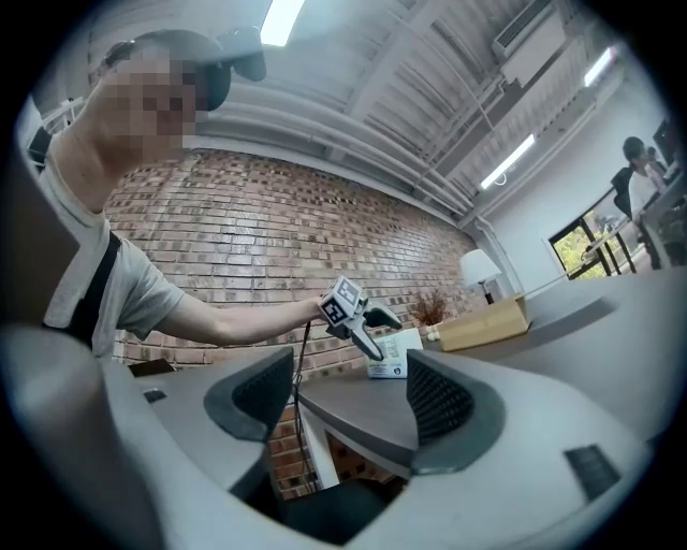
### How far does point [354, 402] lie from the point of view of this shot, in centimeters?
approximately 21.8 centimeters

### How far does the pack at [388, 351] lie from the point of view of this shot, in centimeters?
approximately 31.5 centimeters

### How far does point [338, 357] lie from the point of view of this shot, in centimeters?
approximately 67.4 centimeters

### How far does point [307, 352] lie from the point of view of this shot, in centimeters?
approximately 62.2 centimeters

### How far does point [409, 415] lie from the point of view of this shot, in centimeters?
approximately 13.7 centimeters

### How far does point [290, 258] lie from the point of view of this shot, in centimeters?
approximately 81.3 centimeters

